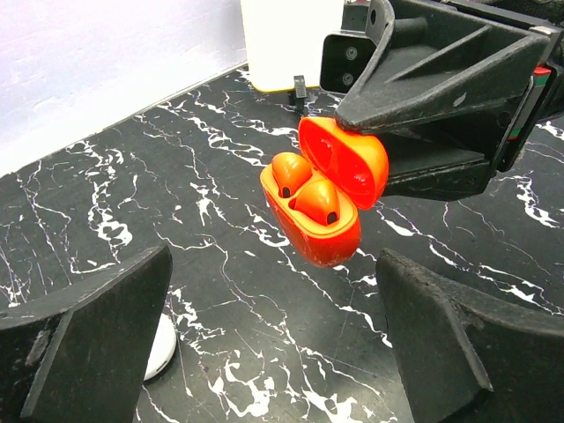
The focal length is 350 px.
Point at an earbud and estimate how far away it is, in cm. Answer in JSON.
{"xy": [291, 167], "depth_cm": 12.5}
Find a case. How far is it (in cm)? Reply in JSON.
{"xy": [339, 175], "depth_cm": 12.2}
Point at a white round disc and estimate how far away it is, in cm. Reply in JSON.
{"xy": [165, 337], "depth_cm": 23.6}
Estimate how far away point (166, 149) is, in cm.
41.0
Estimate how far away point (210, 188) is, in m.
0.359
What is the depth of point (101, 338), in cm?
9.4
